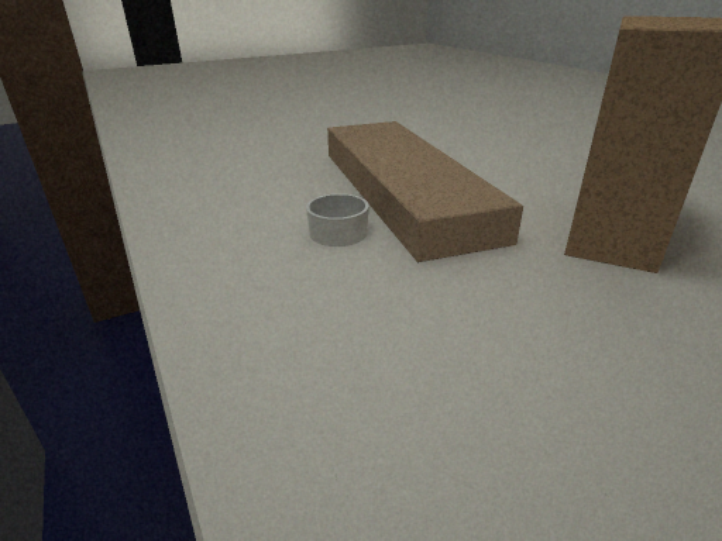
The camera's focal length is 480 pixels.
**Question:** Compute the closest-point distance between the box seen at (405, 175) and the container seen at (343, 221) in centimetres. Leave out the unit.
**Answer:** 1.3

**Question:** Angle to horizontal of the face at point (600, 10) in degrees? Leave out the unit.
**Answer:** 90

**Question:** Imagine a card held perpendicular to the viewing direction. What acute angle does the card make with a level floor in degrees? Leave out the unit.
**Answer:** 58

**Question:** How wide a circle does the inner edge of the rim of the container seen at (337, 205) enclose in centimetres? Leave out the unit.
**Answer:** 3.4

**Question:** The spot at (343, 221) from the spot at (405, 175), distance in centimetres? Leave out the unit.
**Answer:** 6.3

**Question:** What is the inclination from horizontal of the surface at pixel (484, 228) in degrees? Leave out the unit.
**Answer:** 90

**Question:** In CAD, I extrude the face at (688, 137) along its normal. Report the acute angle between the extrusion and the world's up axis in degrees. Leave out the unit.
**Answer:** 90

